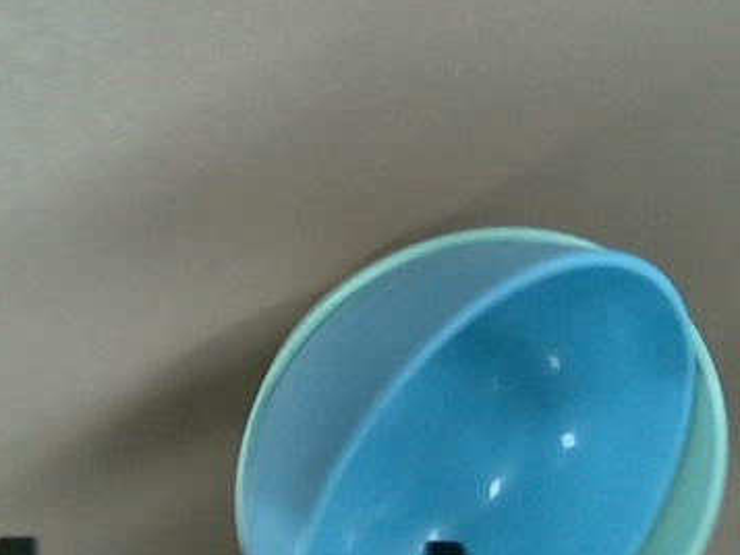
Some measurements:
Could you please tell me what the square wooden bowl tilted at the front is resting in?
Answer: The tilted bowl is actually round and looks smooth and glossy rather than wooden, and it rests in a pale green dish.
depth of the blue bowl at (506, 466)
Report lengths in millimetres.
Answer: ~260 mm
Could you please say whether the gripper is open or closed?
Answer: It appears to be open, as the two dark tips at the bottom edge of the view are well apart.
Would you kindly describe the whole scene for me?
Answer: A glossy blue bowl sits tilted inside a pale green, round dish on a plain greyish-brown surface. Soft shadows fall across the surface, and small bright reflections show inside the blue bowl. Small dark shapes are just visible at the bottom edge of the view.
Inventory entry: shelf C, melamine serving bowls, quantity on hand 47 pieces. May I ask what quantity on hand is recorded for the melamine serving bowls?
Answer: The recorded quantity on hand is 47 pieces.
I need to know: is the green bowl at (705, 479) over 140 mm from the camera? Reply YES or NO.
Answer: YES
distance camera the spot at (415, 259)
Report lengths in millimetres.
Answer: ~241 mm
